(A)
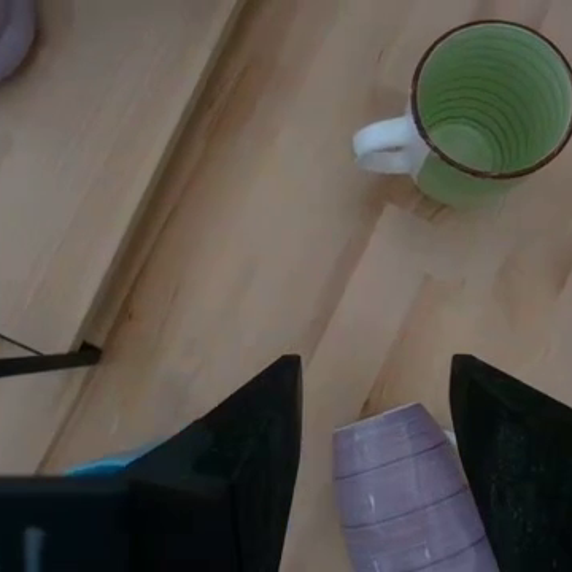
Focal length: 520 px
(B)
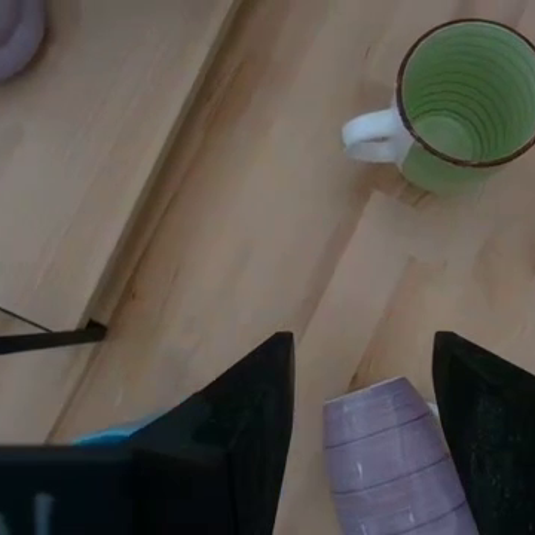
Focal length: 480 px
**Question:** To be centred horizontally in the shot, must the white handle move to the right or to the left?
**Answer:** Left.

